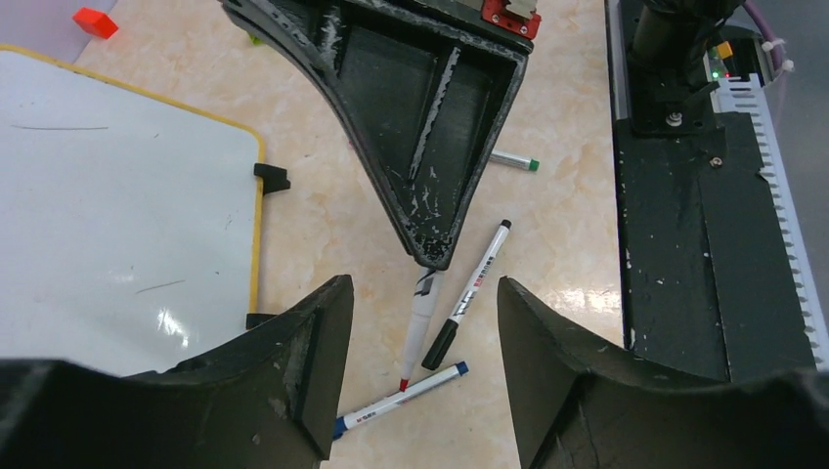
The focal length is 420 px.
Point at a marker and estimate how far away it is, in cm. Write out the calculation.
Pixel: (439, 349)
Opposite edges: (427, 368), (511, 222)
Apparent size = √((511 - 427)² + (368 - 222)²) = 168 px
True size ≈ 14.0 cm
Depth = focal length × true size / apparent size = 420 × 14.0 / 168 = 35.0 cm
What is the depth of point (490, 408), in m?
0.310
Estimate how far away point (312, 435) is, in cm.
10.0
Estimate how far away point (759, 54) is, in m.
0.410
